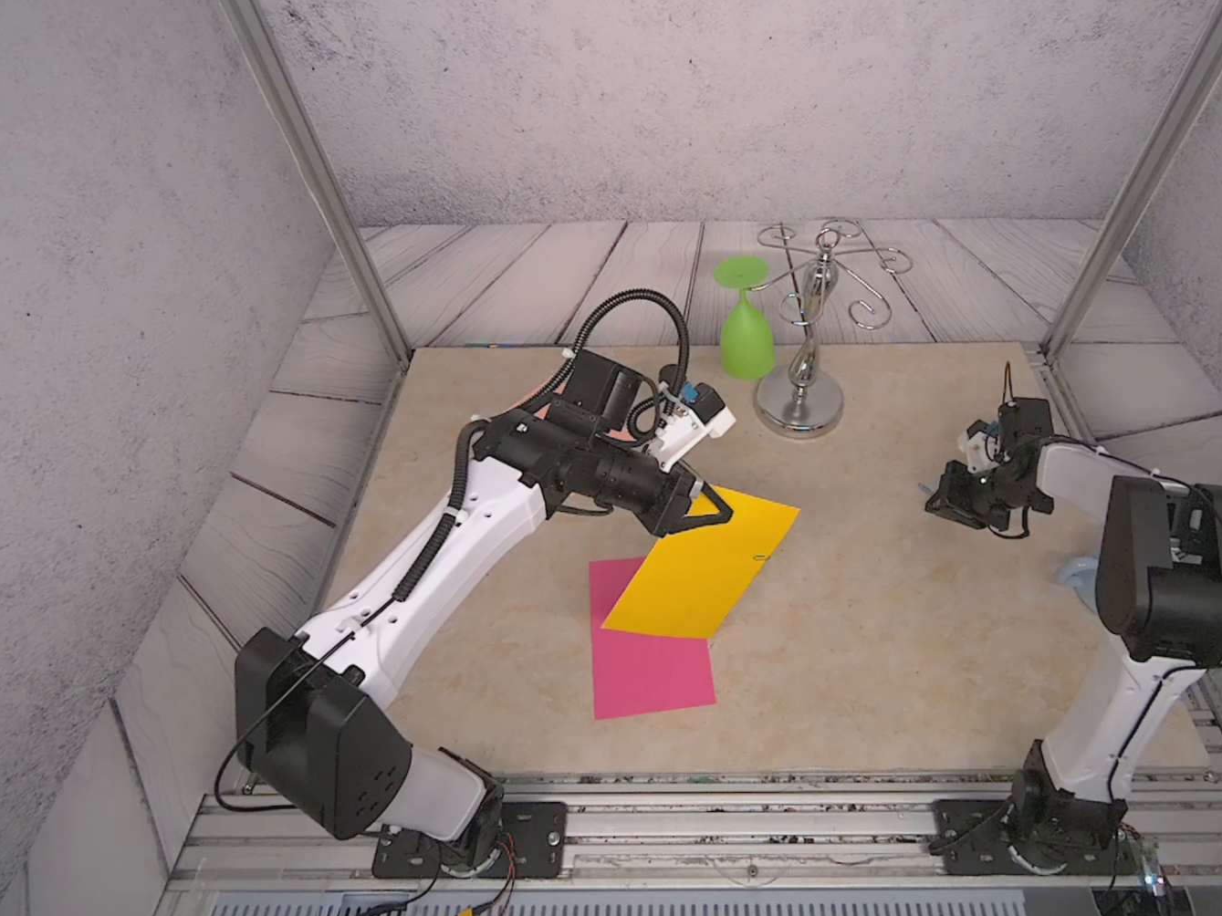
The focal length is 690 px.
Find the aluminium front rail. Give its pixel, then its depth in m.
(748, 841), 0.758 m
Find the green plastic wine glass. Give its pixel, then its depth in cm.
(746, 353), 101.6 cm
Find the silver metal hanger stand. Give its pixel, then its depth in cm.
(838, 248), 92.5 cm
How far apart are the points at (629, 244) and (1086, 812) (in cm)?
91.9
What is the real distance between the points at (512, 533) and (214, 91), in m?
0.68
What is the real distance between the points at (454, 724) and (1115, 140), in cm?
117.7
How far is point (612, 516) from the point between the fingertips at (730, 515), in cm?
12.8
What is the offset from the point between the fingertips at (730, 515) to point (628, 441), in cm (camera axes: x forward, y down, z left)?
-5.9, -8.1, 10.1
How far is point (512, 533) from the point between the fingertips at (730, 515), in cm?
26.8
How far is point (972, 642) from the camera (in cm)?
89.2
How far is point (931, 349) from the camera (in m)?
1.25
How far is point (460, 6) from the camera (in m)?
0.85
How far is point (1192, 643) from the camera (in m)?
0.53
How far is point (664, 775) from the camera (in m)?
0.81
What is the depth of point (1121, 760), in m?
0.60
